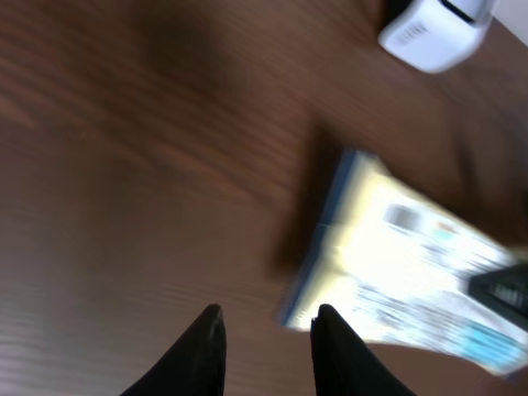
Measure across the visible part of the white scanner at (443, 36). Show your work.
Real size ≈ 10.0 cm
Edge pixels: (380, 36), (483, 36)
Apparent size = 483 - 380 = 103 px
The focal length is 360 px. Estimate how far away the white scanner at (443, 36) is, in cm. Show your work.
Depth = focal length × real size / apparent size = 360 × 10.0 / 103 = 35.0 cm
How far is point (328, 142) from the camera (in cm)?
34.0
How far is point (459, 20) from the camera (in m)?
0.340
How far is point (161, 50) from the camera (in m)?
0.269
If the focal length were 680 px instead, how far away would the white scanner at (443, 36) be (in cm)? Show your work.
Depth = focal length × real size / apparent size = 680 × 10.0 / 103 = 66.0 cm
